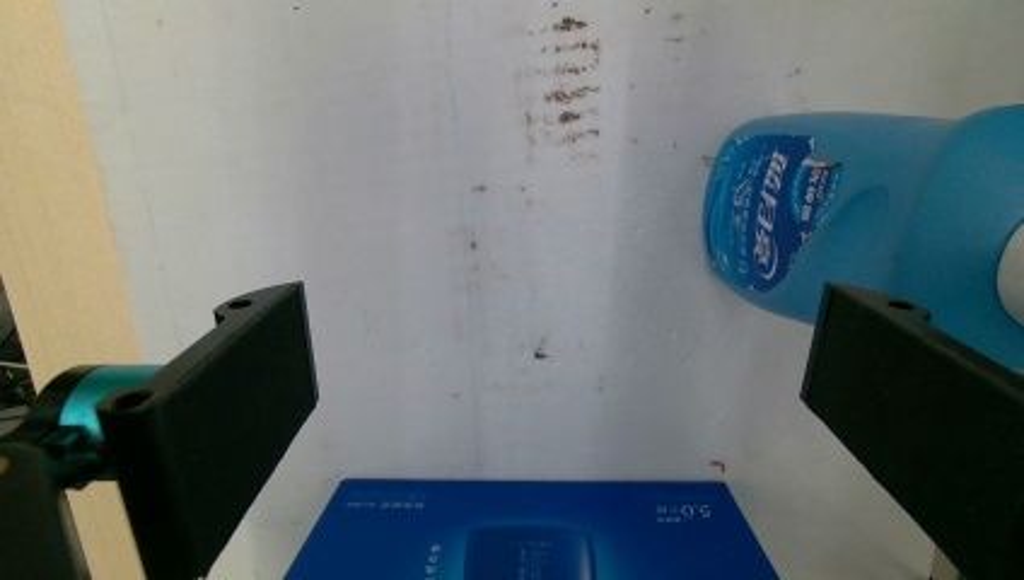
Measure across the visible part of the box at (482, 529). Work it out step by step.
True size ≈ 24.2 cm
Opposite edges: (315, 529), (749, 529)
Apparent size = 749 − 315 = 434 px
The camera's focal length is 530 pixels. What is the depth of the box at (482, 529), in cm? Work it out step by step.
Distance = focal length × true size / apparent size = 530 × 24.2 / 434 = 29.6 cm
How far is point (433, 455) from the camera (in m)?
0.331
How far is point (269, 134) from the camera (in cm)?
28.3
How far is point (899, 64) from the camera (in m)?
0.268
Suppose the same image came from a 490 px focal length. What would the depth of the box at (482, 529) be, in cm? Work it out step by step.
Distance = focal length × true size / apparent size = 490 × 24.2 / 434 = 27.3 cm
